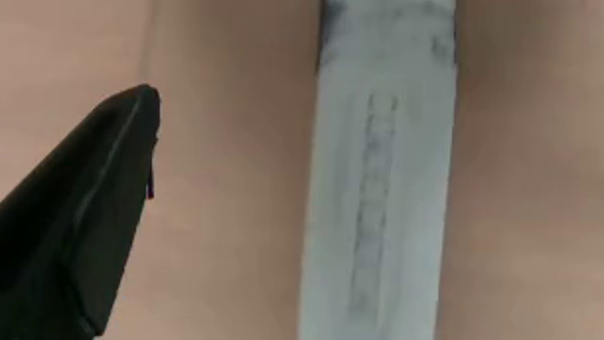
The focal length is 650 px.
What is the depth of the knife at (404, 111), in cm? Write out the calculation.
True size ≈ 4.2 cm
Edges: (317, 103), (453, 116)
Size in pixels = √((453 - 317)² + (116 - 103)²) = 137 px
Depth = focal length × true size / size in pixels = 650 × 4.2 / 137 = 19.9 cm
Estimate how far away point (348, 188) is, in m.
0.195
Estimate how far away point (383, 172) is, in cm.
19.3
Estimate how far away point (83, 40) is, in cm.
21.4
